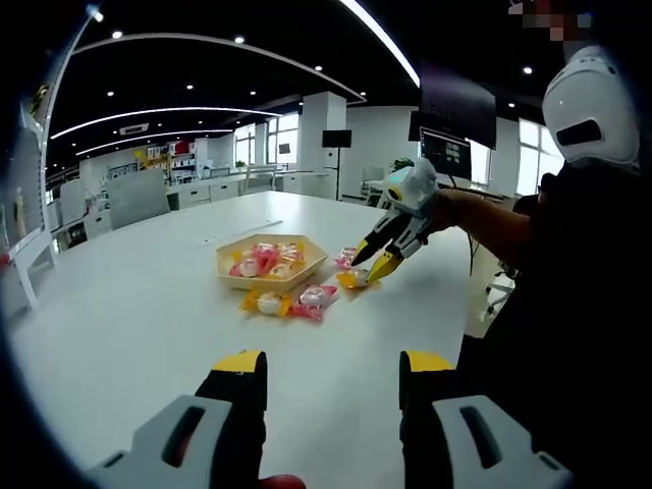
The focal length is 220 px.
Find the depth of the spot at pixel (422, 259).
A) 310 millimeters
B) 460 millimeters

B

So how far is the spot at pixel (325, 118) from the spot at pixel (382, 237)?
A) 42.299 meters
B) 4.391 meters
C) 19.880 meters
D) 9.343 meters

B

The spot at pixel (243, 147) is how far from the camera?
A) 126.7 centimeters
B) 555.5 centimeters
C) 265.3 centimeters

B

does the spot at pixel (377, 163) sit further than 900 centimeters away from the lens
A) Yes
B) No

B

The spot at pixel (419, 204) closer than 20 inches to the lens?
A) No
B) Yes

B

